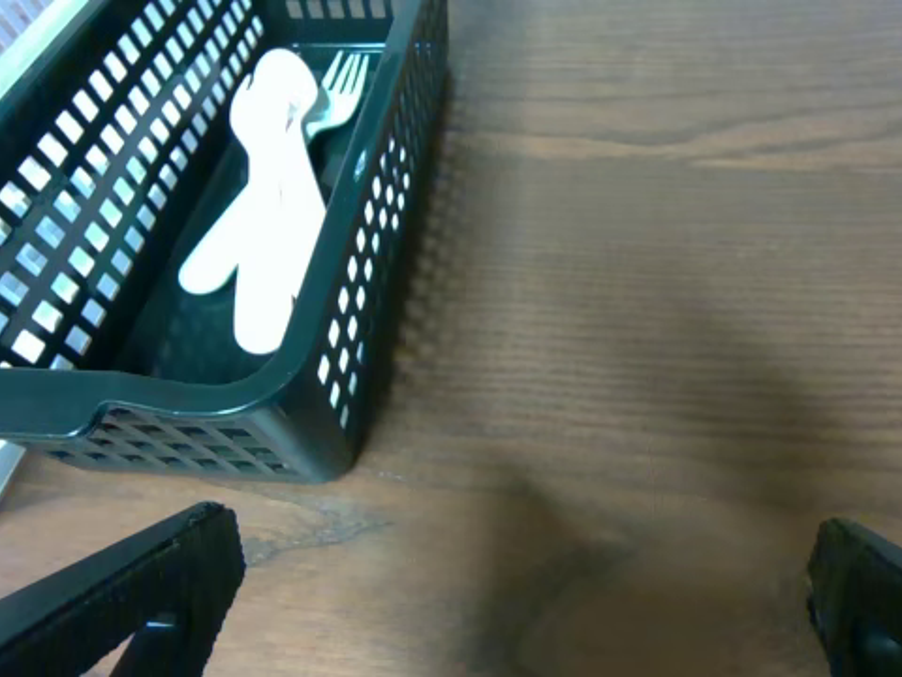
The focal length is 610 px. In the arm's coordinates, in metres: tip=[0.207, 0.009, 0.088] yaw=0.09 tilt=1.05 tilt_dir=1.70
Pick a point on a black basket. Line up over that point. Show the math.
Black basket: at (77, 196)
Going straight down, the gripper lands at: (544, 656)
Gap right in the image ≈ -0.167 m
Gap up in the image ≈ 0.141 m
Image right, in the arm's axes = (cos(yaw), sin(yaw)) = (cos(0.09), sin(0.09)) = (0.996, 0.090)
Image up, in the arm's axes = (-sin(yaw), cos(yaw)) = (-0.090, 0.996)
Move = gap right × image right + gap up × image up = -0.167 × (0.996, 0.090) + 0.141 × (-0.090, 0.996) = (-0.179, 0.125) m
New position = tip + move = (0.207, 0.009) + (-0.179, 0.125) = (0.028, 0.134) m
Distance to move = √((-0.179)² + 0.125²) = 0.218 m
Lined up to begin with (within 0.02 m)? 0.218 ≥ 0.02, so no
